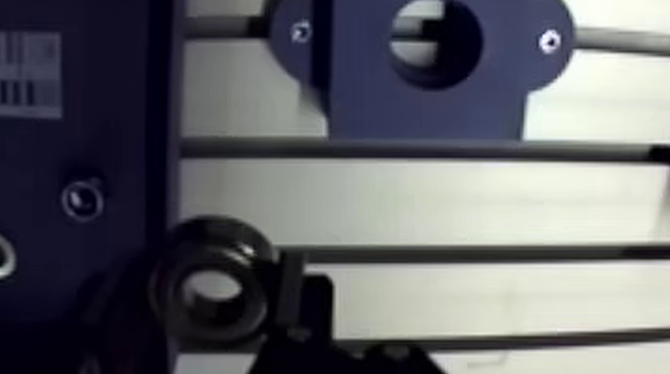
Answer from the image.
In this image, the depth of point [289, 141] is roughly 299 millimeters.
Point [203, 111] appears at a camera distance of 286 millimeters.
Along the camera's viewing axis, point [640, 296] is 332 millimeters out.
The depth of point [650, 294] is 332 millimeters.
In camera coordinates, point [445, 200] has a depth of 306 millimeters.
Seen from the camera, point [470, 6] lies at a depth of 248 millimeters.
